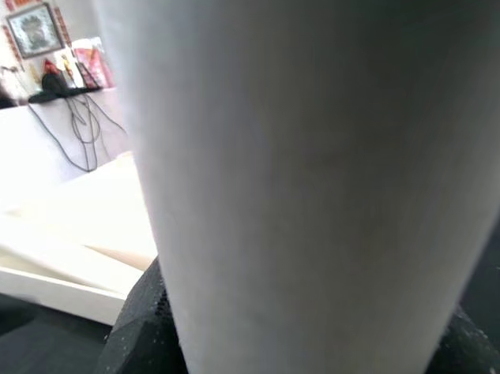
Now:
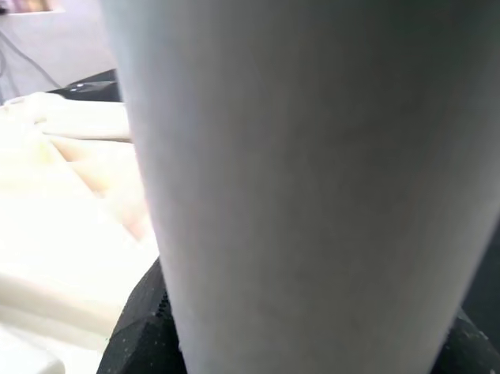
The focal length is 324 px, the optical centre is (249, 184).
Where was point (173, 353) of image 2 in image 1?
on the gripper
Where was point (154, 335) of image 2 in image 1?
on the gripper
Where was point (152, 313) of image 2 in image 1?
on the gripper
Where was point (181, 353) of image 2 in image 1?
on the gripper
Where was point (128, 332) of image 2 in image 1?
on the gripper
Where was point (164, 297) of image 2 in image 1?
on the gripper
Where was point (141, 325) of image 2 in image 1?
on the gripper
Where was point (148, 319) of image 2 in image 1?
on the gripper
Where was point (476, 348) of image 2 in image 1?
on the gripper
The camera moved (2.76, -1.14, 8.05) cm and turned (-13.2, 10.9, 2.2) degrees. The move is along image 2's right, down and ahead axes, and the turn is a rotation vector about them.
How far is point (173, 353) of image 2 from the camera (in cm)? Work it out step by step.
In image 1: it moves with the camera, so can't triangulate
Depth by eye ≈ 6.2 cm
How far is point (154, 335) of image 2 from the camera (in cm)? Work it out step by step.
In image 1: it moves with the camera, so can't triangulate
Depth by eye ≈ 6.0 cm
